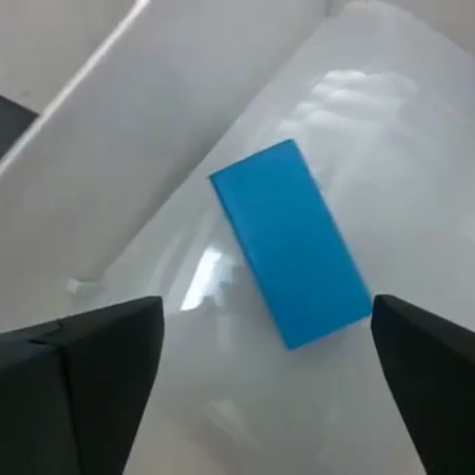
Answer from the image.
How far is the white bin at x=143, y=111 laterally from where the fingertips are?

Left by 33 millimeters.

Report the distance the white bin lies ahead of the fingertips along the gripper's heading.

23 millimeters.

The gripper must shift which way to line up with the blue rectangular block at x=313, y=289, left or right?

Right.

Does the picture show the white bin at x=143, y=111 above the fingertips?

Yes.

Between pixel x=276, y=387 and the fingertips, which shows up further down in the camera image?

Pixel x=276, y=387.

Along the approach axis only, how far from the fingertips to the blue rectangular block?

20 millimeters.

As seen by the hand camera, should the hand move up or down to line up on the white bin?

Up.

